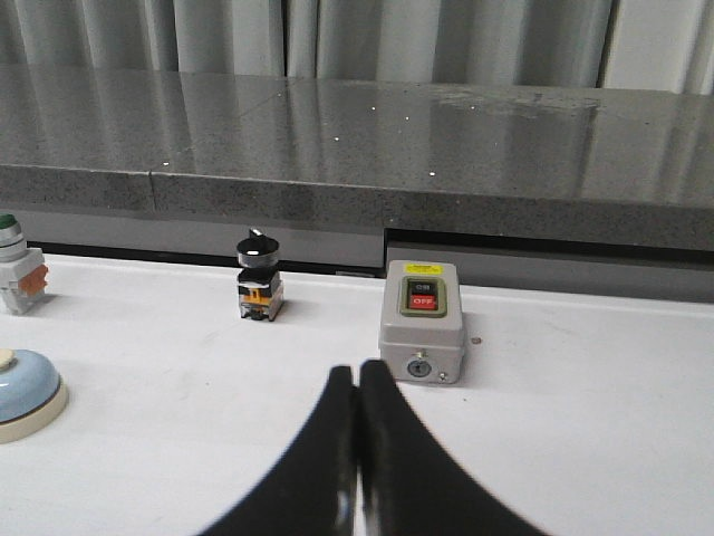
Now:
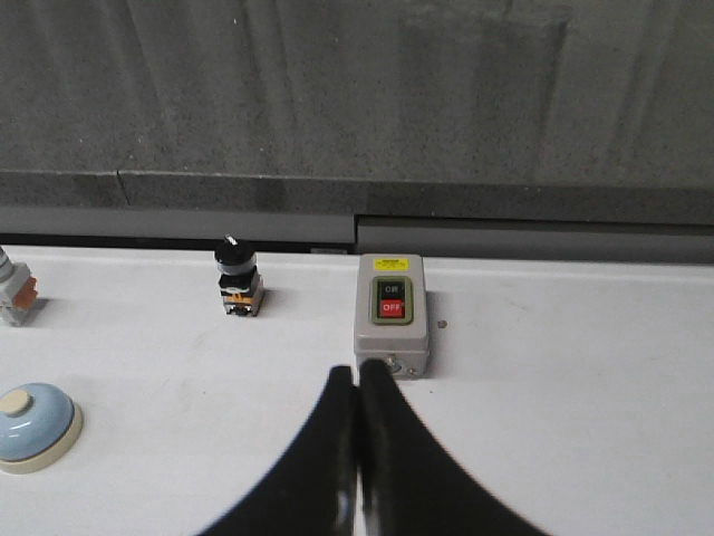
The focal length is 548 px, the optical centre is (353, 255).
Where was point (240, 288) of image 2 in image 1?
[259, 283]
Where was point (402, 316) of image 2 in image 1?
[434, 309]
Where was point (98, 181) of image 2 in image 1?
[129, 181]
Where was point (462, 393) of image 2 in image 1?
[502, 404]
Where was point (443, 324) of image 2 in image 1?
[477, 340]
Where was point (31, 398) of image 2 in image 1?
[15, 359]
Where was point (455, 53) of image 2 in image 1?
[488, 119]
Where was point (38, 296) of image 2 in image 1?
[46, 289]
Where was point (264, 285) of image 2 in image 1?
[284, 295]
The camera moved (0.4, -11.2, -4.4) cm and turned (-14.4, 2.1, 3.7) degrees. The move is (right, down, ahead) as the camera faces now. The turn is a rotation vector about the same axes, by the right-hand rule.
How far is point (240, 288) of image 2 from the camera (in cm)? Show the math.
In image 1: (259, 283)
Lens distortion: small
Without the rotation = (259, 283) rotated by (14.4, -2.1, -3.7) degrees = (234, 150)
Disparity in y = 150 - 288 = -138 px
Pixels from centre = 150 - 255 = -105 px
Depth = (focal length × move down - pixels from centre × move ahead) / disparity = (548 × (-11.2) - (-105) × (-4.4)) / (-138) = (-6137.6 - 462) / (-138) = -6599.6 / (-138) = 47.8 cm
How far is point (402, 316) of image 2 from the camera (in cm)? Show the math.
In image 1: (434, 309)
Lens distortion: small
Without the rotation = (434, 309) rotated by (14.4, -2.1, -3.7) degrees = (413, 166)
Disparity in y = 166 - 316 = -150 px
Pixels from centre = 166 - 255 = -89 px
Depth = (focal length × move down - pixels from centre × move ahead) / disparity = (548 × (-11.2) - (-89) × (-4.4)) / (-150) = (-6137.6 - 391.6) / (-150) = -6529.2 / (-150) = 43.5 cm
